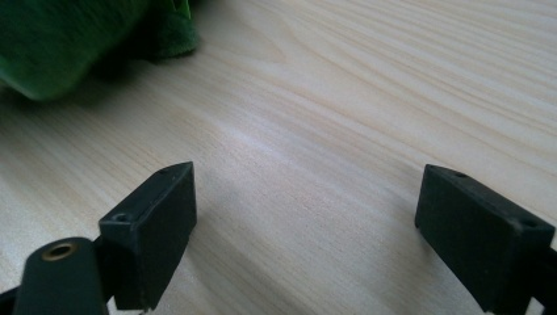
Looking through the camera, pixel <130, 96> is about 13.2 cm away.
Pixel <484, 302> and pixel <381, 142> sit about 6.9 cm from each other.
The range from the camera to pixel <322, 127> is 12.4 cm.
